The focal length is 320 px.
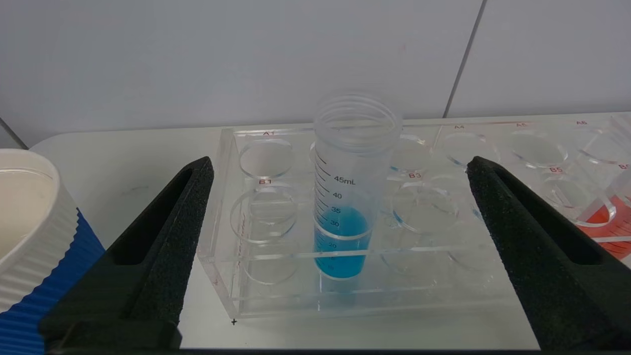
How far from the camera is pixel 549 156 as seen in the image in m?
0.290

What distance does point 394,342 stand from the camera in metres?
0.189

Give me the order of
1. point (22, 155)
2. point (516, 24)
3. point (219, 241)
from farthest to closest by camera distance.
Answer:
point (516, 24) → point (219, 241) → point (22, 155)

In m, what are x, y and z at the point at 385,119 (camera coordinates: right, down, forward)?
(0.067, -0.055, 0.310)

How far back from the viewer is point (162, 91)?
0.282 metres

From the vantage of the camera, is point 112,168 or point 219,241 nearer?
point 219,241

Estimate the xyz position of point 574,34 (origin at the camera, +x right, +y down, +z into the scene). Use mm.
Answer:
(219, -122, 273)

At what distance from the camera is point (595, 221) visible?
17.8cm

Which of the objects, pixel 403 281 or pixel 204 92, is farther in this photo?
pixel 204 92

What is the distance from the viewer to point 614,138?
0.317m

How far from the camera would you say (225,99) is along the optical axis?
0.959 ft

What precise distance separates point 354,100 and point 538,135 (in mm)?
176

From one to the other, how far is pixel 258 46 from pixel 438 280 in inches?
8.64

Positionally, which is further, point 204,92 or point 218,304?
point 204,92

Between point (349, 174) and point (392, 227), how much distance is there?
126mm

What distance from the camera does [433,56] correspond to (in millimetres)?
276

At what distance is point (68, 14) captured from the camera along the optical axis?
0.229 metres

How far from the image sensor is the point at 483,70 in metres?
0.291

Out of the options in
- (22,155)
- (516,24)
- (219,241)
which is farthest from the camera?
(516,24)

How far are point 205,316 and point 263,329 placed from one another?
0.124ft

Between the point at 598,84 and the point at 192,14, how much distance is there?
0.379 meters

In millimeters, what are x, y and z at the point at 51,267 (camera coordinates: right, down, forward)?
(-116, 39, 141)

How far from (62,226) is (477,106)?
340mm
